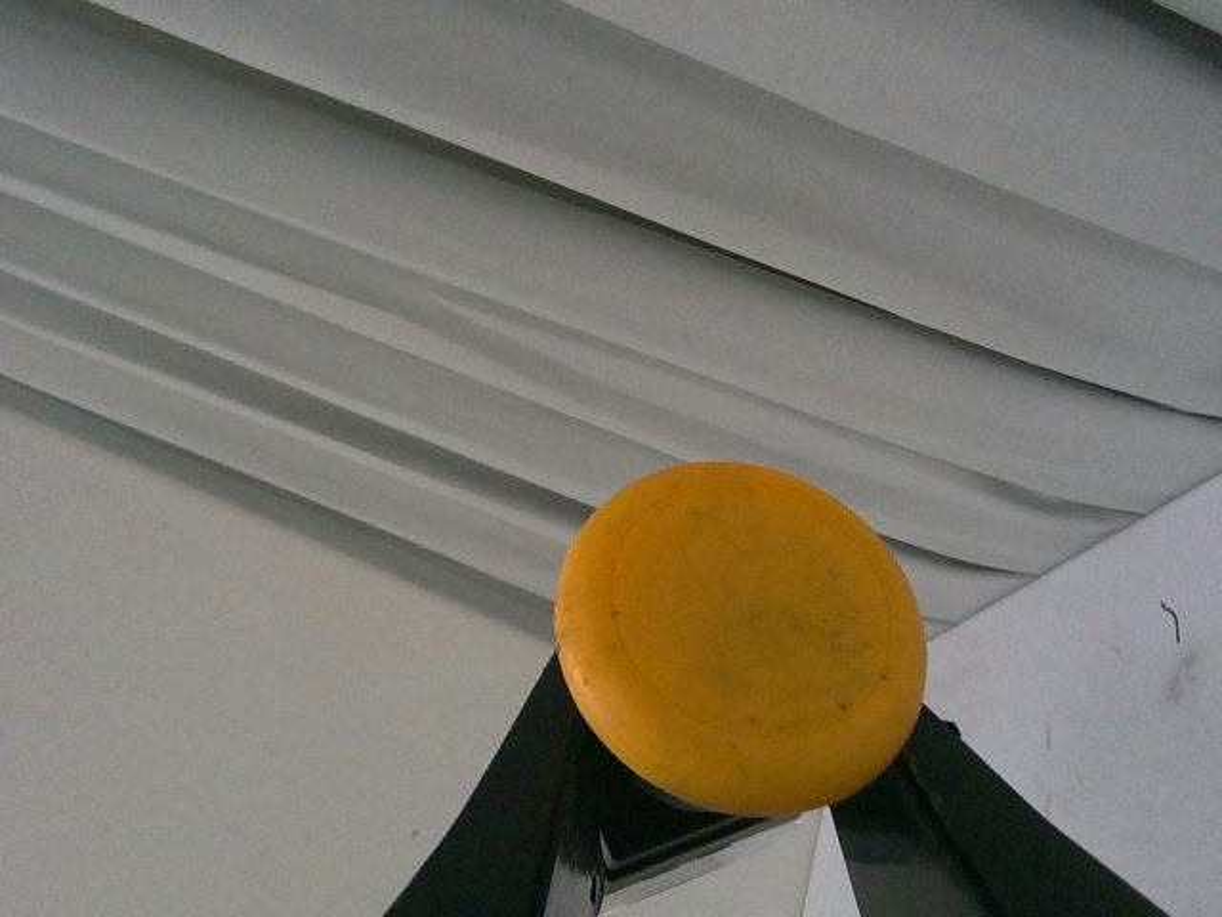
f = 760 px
object width the round yellow-orange cap at 739,635: 0.036 metres
the round yellow-orange cap at 739,635 camera distance: 0.070 metres
